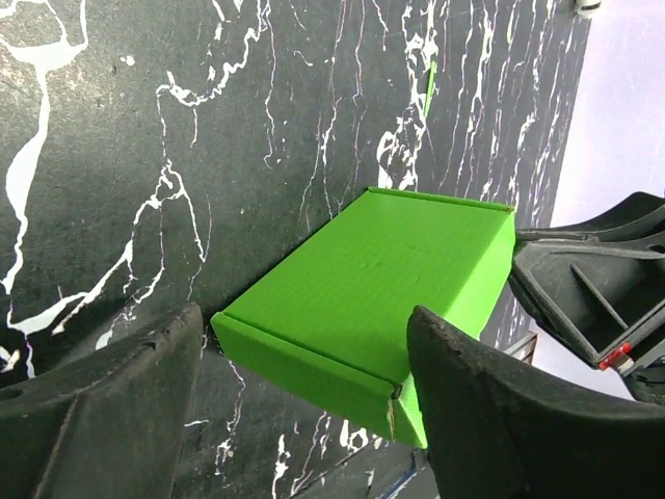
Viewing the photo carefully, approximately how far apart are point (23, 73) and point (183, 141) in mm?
52

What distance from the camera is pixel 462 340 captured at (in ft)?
0.350

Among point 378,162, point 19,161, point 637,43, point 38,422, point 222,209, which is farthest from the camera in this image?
point 637,43

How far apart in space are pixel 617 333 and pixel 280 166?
195mm

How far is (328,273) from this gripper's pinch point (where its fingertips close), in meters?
0.045

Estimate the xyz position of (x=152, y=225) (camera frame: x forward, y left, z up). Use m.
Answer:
(0.152, 0.062, 0.008)

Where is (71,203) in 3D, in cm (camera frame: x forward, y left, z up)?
(12.9, 7.7, 1.4)

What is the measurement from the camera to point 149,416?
9.9 centimetres

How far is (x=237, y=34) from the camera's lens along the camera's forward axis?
0.167m

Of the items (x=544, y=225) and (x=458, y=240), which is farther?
(x=544, y=225)

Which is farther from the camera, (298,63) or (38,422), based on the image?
(298,63)

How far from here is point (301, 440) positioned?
255mm

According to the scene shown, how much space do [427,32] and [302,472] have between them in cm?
27.9

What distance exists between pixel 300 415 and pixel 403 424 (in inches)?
4.60

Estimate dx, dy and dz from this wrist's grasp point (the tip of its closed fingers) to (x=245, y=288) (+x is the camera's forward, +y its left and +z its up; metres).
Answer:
(0.046, 0.028, 0.002)

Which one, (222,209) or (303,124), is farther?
(303,124)

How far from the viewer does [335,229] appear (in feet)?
0.736

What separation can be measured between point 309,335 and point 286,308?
0.064 ft

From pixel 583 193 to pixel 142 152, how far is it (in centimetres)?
72.3

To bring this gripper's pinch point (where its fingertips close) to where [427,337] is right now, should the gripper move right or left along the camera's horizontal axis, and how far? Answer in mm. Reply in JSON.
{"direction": "right", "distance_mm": 36}

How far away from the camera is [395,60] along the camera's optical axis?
0.258m

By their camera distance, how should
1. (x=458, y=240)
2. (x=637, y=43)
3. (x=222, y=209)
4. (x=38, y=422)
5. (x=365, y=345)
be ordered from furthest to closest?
1. (x=637, y=43)
2. (x=458, y=240)
3. (x=222, y=209)
4. (x=365, y=345)
5. (x=38, y=422)

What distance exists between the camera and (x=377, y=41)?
0.793 feet

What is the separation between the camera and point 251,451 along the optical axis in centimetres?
22.0

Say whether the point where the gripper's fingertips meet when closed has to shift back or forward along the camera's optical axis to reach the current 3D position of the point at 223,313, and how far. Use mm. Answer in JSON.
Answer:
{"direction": "forward", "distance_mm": 33}

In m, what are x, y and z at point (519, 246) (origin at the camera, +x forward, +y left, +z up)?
(0.228, -0.092, 0.001)

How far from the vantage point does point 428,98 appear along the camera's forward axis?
300 mm
